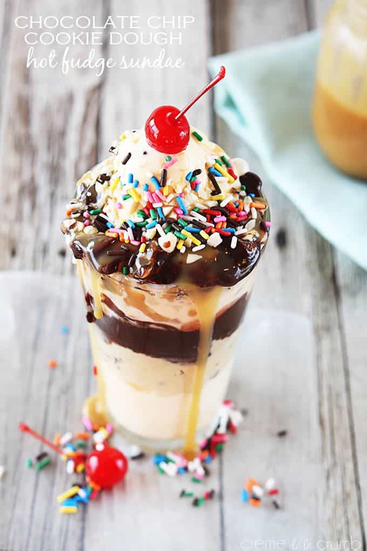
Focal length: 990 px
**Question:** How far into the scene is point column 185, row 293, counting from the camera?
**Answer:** 0.373 m

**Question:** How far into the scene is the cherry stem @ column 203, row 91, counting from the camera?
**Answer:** 0.375 m

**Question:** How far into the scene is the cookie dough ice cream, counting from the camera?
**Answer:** 0.366 m

